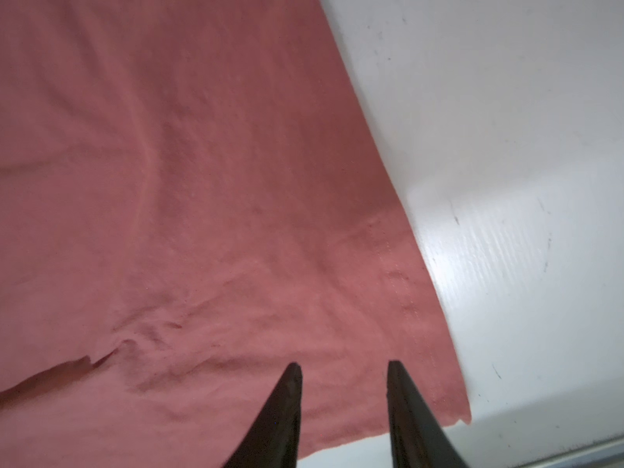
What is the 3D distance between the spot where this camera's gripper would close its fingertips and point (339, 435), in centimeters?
12.8

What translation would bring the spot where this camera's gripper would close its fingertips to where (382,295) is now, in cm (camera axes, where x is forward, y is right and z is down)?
(6.4, 3.4, -1.3)

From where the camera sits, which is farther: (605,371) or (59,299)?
(59,299)

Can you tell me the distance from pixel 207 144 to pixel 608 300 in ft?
0.822

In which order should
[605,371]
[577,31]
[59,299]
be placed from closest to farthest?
1. [577,31]
2. [605,371]
3. [59,299]

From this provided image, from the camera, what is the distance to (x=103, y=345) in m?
0.195

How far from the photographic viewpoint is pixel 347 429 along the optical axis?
0.612 feet

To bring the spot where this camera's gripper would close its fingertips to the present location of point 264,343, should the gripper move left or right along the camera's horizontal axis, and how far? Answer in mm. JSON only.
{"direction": "left", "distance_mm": 40}

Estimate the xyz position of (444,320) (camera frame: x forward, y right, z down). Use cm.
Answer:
(15.7, 8.3, 5.1)

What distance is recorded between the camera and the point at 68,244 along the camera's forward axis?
0.592 feet

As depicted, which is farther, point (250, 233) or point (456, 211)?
point (250, 233)

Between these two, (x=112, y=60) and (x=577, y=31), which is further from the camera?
(x=112, y=60)

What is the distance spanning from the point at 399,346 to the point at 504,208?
101 mm

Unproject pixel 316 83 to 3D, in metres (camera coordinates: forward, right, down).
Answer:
(0.138, 0.003, -0.075)

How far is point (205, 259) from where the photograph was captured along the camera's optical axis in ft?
0.554

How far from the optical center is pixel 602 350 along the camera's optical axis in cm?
14.5

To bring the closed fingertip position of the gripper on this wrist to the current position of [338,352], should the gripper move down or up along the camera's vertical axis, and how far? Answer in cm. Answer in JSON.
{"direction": "down", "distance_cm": 2.4}

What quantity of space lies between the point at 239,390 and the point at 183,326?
0.186 feet

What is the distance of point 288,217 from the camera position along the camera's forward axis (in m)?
0.156

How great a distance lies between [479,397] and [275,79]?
224 mm

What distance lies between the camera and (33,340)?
20.2 centimetres

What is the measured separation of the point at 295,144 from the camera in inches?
5.75

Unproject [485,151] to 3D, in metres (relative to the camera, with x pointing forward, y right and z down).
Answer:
(0.131, 0.094, -0.042)

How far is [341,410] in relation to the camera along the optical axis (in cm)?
18.3

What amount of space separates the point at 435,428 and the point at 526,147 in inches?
5.46

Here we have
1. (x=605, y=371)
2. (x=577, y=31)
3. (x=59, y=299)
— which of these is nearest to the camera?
(x=577, y=31)

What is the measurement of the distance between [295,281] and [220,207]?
6.1 centimetres
